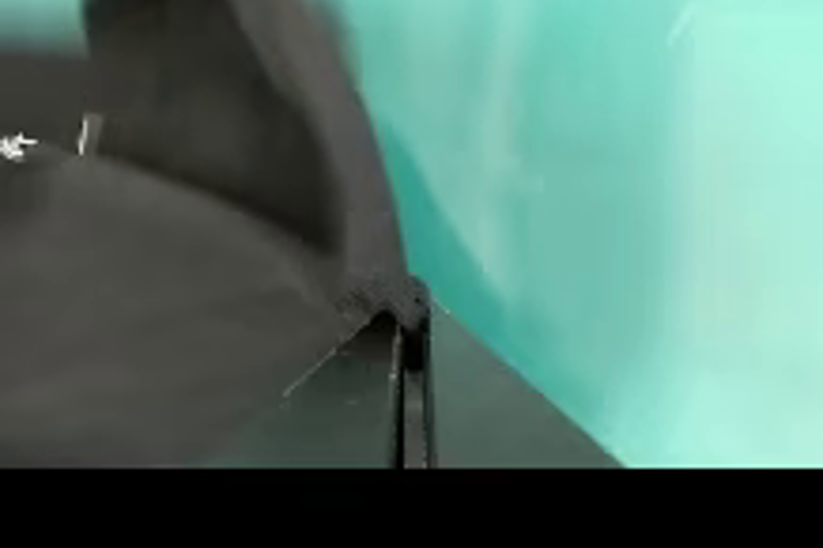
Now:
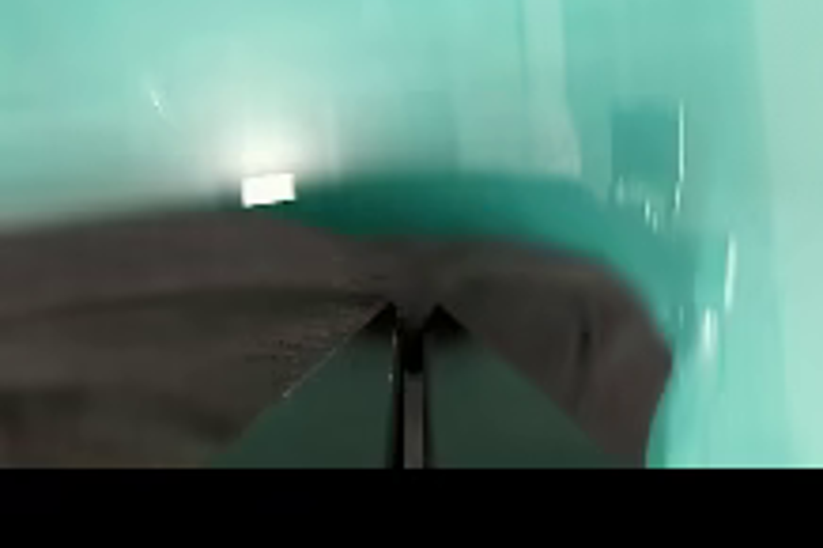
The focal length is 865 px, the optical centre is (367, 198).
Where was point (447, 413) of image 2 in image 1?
on the gripper
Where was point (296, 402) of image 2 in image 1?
on the gripper
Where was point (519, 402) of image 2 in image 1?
on the gripper
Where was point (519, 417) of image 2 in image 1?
on the gripper
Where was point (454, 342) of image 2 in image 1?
on the gripper
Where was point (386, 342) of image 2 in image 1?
on the gripper
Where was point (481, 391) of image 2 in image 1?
on the gripper
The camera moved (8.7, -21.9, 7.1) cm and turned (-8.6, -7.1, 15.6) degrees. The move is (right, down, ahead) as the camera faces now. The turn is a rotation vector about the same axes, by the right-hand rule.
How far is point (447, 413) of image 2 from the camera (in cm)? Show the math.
Match in image 1: it moves with the camera, so can't triangulate
Estimated depth ≈ 12.7 cm
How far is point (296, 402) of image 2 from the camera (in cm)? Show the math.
Match in image 1: it moves with the camera, so can't triangulate
Estimated depth ≈ 12.0 cm
